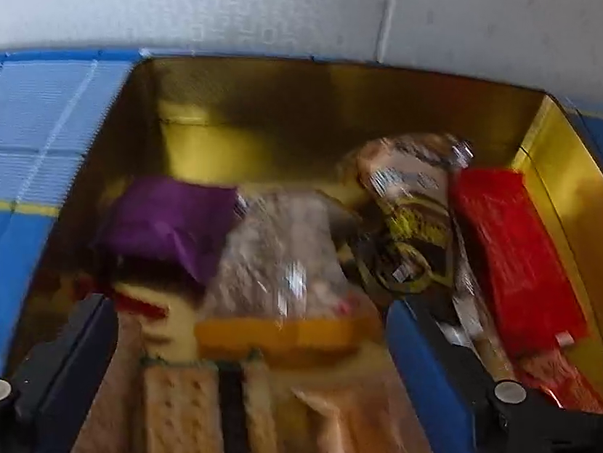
The purple packet at <163, 218>: how wide (cm)?
Answer:
3.8 cm
Report the depth value at the red packet at <538, 313>. In cm, please.
Answer:
18.2 cm
How far from the purple packet at <163, 218> is the red packet at <538, 313> (cm)?
Answer:
18.9 cm
